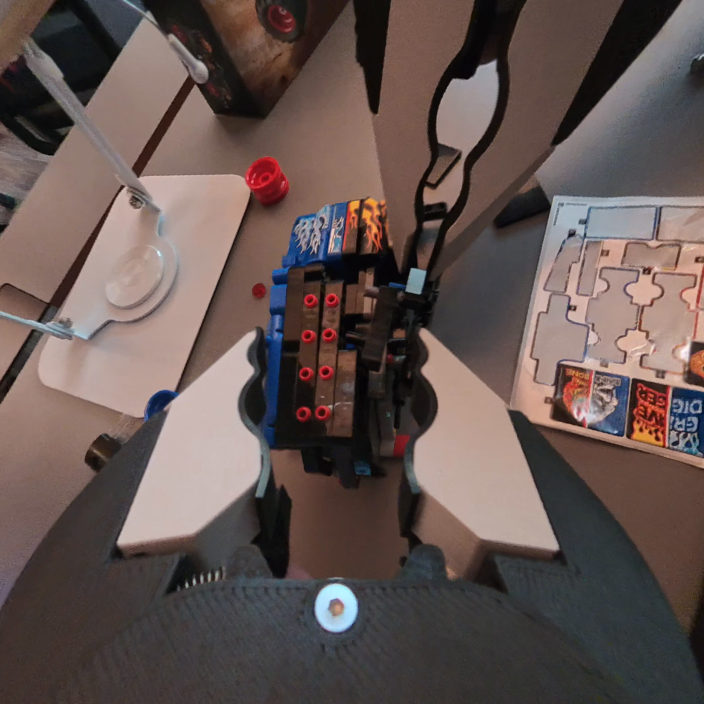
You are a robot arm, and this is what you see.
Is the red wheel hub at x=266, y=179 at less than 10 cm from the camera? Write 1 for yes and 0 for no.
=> 0
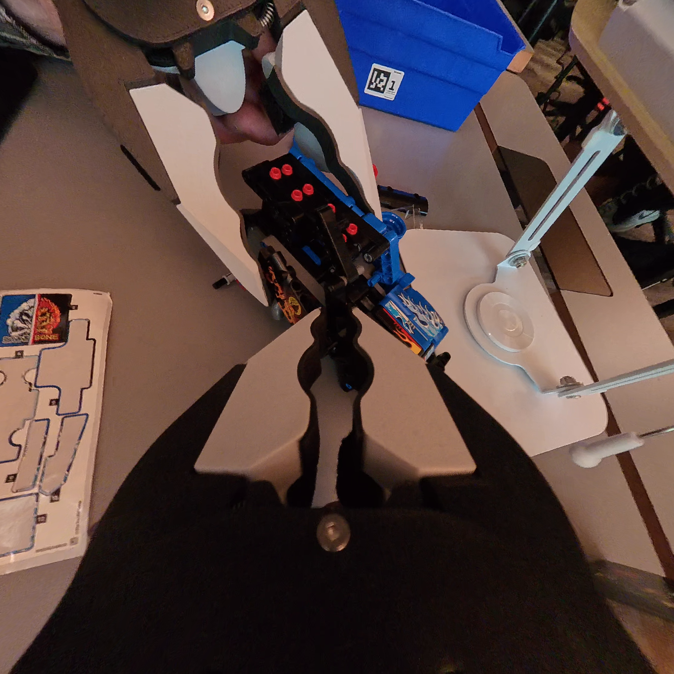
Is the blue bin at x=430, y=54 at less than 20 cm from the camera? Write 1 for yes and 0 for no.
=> 0
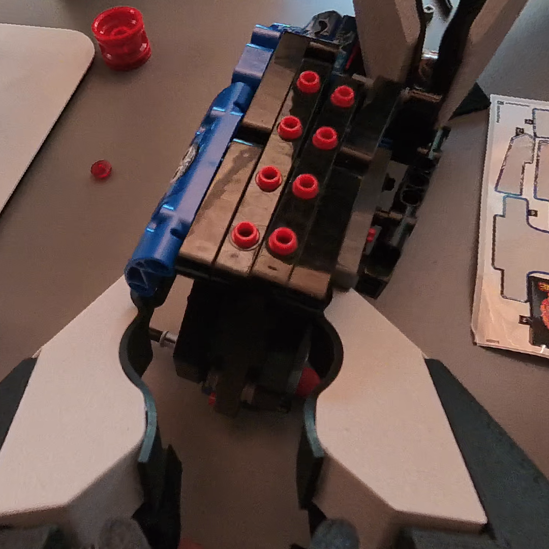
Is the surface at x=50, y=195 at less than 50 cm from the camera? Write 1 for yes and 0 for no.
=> 1
